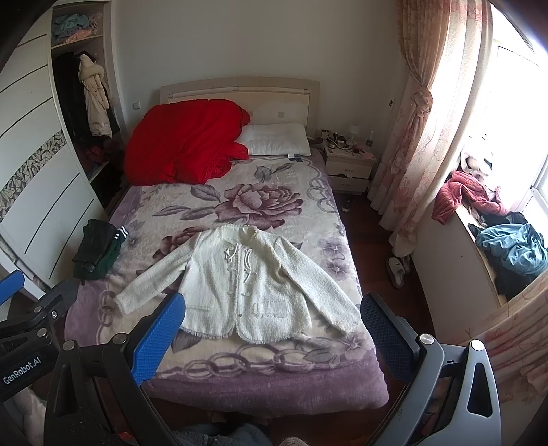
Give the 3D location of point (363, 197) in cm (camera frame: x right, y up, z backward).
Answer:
(88.7, 34.9, -200.8)

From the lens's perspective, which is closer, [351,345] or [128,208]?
[351,345]

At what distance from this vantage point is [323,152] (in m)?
1.747

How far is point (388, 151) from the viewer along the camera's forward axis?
1.561m

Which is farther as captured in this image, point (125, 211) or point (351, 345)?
point (125, 211)

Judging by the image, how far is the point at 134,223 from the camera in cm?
103.6

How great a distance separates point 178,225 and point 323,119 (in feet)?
5.166

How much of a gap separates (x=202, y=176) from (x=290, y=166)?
62.6 cm

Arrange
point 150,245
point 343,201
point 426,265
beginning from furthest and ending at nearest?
1. point 343,201
2. point 426,265
3. point 150,245

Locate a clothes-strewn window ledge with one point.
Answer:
(493, 233)

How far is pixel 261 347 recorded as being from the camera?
0.673 meters

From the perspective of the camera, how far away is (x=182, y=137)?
1.238 meters

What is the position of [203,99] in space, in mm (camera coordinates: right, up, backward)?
(-590, 1068, -1389)

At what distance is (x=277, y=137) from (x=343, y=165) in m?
0.635

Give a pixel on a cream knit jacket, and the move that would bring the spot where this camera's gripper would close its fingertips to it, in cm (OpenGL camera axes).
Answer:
[247,284], offset (-12.0, -17.6, -70.2)

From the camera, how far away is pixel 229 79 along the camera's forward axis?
55.56 inches

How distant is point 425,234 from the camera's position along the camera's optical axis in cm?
128.6

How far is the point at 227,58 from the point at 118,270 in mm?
1752

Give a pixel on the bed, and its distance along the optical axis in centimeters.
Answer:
[274,377], 60.4 centimeters

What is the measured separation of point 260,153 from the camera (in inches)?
60.52
